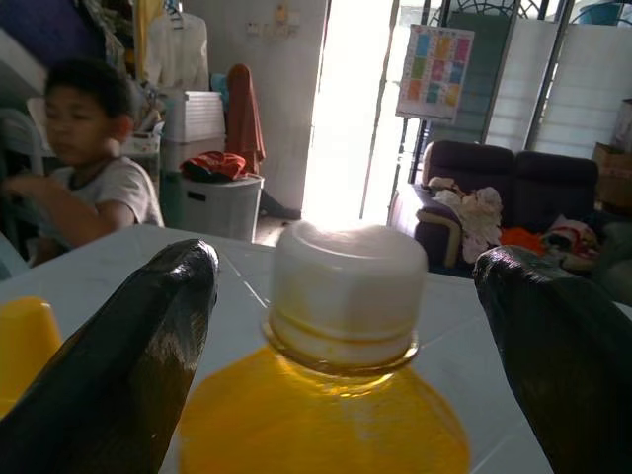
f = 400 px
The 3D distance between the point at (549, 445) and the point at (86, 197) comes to 0.99 m.
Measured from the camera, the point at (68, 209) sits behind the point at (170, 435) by 0.73 m.
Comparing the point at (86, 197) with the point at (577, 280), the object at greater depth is the point at (86, 197).
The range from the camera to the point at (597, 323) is 0.06 m.
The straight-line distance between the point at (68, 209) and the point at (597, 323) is 0.92 m.
